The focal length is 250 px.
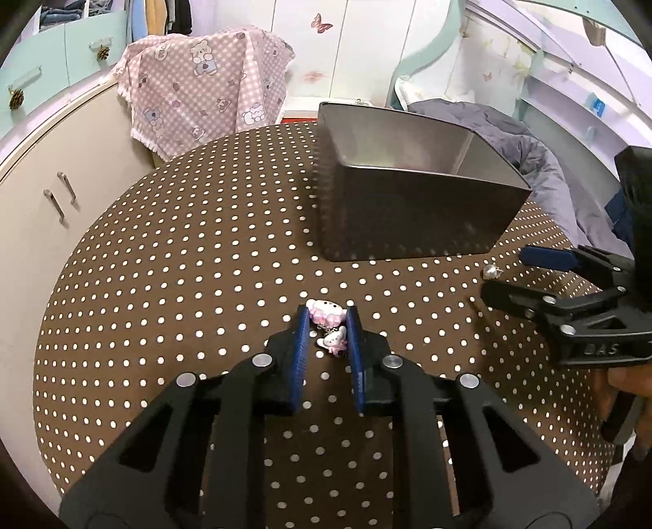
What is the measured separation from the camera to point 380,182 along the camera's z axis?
110 mm

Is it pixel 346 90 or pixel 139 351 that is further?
pixel 346 90

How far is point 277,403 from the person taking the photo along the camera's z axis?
0.199ft

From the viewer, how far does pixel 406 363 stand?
7.4cm

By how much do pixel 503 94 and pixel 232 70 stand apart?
1.912 m

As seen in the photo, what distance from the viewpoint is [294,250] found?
15.8 cm

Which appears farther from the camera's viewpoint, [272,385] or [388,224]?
[388,224]

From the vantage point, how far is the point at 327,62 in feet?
3.901

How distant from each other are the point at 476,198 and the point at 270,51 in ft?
3.765

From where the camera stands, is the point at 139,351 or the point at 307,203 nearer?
the point at 139,351

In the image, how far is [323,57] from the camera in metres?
1.162

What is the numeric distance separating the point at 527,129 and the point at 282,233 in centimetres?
183.3

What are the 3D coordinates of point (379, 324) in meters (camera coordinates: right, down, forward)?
(0.029, 0.040, 0.132)

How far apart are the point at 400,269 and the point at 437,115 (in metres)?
1.294

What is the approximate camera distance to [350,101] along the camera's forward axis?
1.335m

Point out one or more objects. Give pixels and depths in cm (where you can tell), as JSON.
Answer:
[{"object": "brown polka-dot table", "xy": [171, 260], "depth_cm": 14.0}, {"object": "cream cabinet", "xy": [49, 211]}, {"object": "pink checked cloth", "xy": [202, 85], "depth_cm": 61.6}]

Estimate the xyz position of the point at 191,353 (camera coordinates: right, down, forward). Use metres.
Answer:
(-0.069, 0.051, 0.107)

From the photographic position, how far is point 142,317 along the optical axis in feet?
0.369
